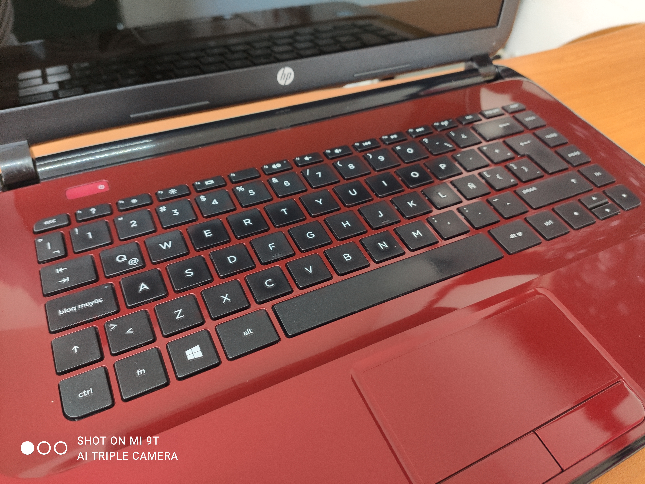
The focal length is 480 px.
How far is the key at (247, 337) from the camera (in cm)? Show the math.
Endpoints: (221, 343), (272, 324)
Actual span ≈ 2.1 cm
Span in pixels = √((272 - 221)² + (343 - 324)²) = 54 px
Distance from the camera = focal length × actual span / span in pixels = 480 × 2.1 / 54 = 18.7 cm
